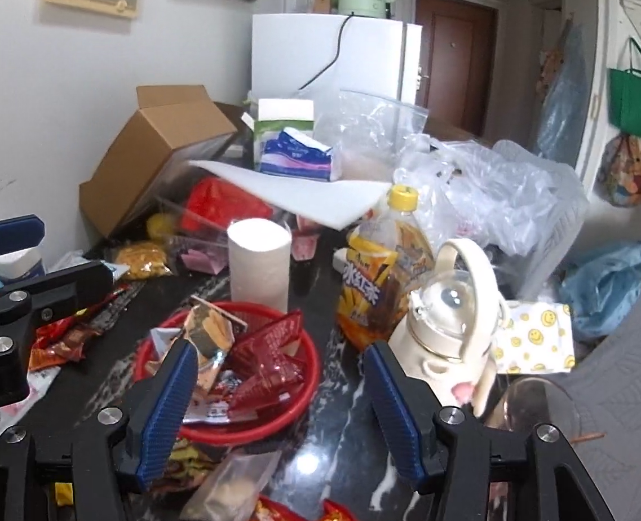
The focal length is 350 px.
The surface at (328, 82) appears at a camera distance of 36.3 inches.
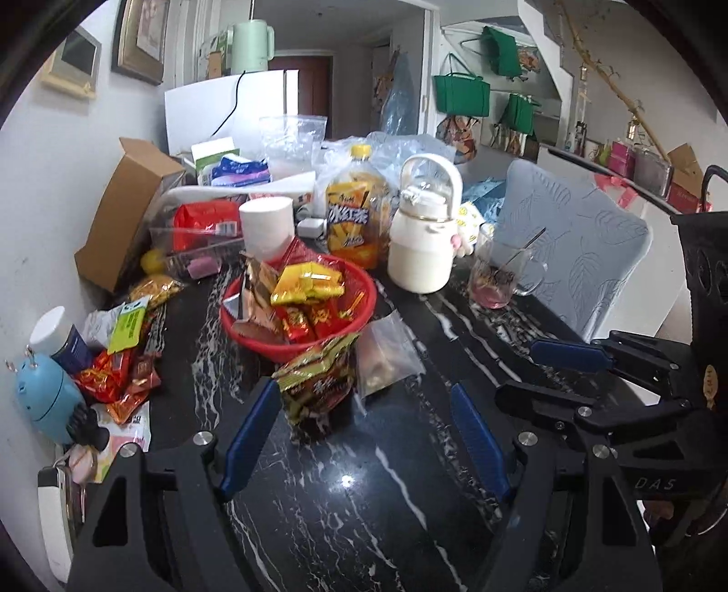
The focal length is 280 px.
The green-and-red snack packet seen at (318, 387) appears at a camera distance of 8.2 inches.
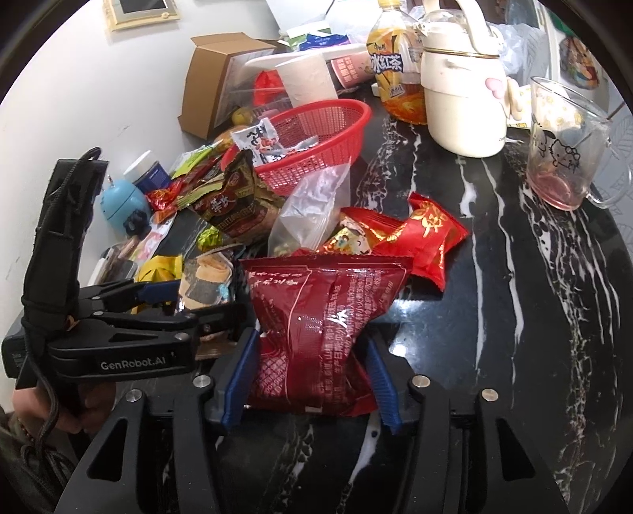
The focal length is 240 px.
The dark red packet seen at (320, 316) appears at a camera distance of 4.2 inches.
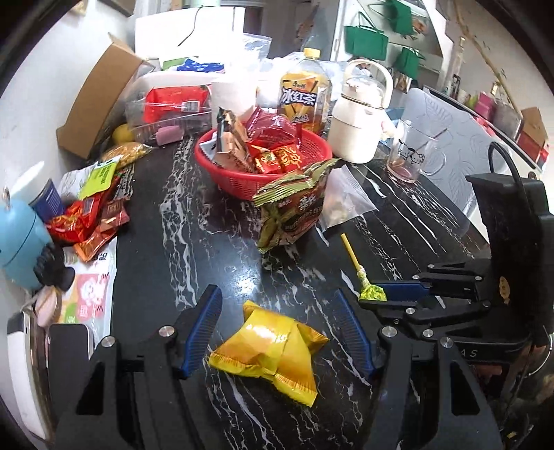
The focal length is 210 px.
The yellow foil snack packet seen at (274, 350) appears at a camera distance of 4.5 inches.
